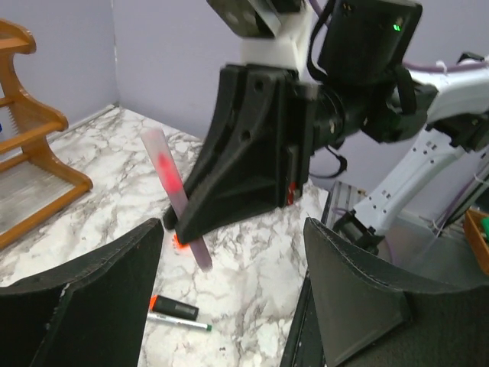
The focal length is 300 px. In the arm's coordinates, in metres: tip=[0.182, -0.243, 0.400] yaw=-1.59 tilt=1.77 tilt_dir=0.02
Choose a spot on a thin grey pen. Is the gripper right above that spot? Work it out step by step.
Thin grey pen: at (179, 322)
Going straight down, the gripper lands: below the picture
Gap right in the picture: about -0.020 m
Gap up in the picture: about 0.138 m
Picture right, in the arm's axes = (cos(yaw), sin(yaw)) = (cos(-1.59), sin(-1.59)) = (-0.019, -1.000)
Picture up, in the arm's axes = (-sin(yaw), cos(yaw)) = (1.000, -0.019)
Move = gap right * picture right + gap up * picture up = -0.020 * (-0.019, -1.000) + 0.138 * (1.000, -0.019) = (0.138, 0.017) m
Goal = tip + move = (0.182, -0.243) + (0.138, 0.017) = (0.320, -0.226) m
Distance to move = sqrt(0.138^2 + 0.017^2) = 0.139 m
Lined up (within 0.02 m)? 0.139 >= 0.02, so no
